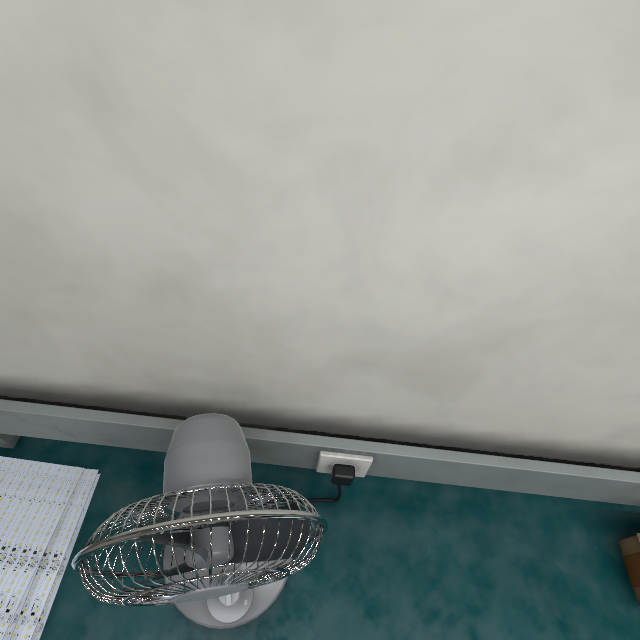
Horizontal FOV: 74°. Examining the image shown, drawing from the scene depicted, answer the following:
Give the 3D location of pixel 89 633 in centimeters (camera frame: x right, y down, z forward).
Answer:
(-34.2, 46.5, 62.3)

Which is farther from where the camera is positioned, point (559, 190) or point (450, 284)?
point (450, 284)

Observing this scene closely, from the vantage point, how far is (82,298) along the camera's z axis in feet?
1.591

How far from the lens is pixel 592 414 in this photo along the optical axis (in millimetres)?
596

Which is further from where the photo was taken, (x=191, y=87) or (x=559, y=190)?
(x=559, y=190)

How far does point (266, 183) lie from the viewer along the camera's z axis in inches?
13.43

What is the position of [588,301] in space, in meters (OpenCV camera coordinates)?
(0.266, -0.018, 0.417)

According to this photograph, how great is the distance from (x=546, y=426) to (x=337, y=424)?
32.1 cm

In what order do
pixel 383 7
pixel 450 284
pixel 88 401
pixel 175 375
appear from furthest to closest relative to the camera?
pixel 88 401, pixel 175 375, pixel 450 284, pixel 383 7

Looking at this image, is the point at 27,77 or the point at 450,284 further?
the point at 450,284

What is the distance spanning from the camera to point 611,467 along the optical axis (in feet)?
2.431

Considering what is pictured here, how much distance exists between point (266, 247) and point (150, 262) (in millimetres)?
126

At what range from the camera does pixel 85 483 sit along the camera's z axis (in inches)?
29.27

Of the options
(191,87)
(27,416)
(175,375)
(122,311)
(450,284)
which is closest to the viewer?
(191,87)

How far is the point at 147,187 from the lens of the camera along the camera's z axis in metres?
0.354

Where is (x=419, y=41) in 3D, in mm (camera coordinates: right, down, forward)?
(60, -168, 253)

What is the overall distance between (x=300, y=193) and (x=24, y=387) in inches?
24.40

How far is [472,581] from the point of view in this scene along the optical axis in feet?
2.304

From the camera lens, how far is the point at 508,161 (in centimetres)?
30.8

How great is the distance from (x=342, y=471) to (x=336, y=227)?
433 mm

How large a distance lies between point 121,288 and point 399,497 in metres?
0.602

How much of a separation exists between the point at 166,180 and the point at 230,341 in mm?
231

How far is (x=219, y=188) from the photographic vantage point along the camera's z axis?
349mm
